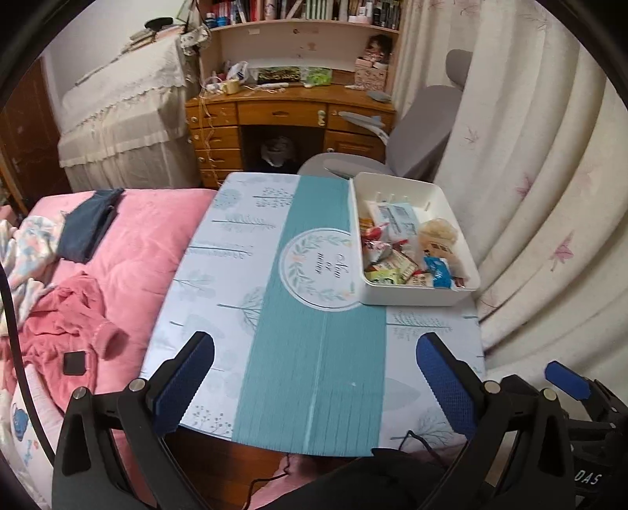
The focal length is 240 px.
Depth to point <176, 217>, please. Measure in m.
0.72 m from the camera.
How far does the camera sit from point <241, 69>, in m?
Around 1.03 m.
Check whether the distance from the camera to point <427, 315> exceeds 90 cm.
no
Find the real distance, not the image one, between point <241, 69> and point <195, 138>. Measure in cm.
Just about 51 cm.
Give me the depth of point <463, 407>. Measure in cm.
Around 6 cm.
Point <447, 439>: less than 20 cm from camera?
no
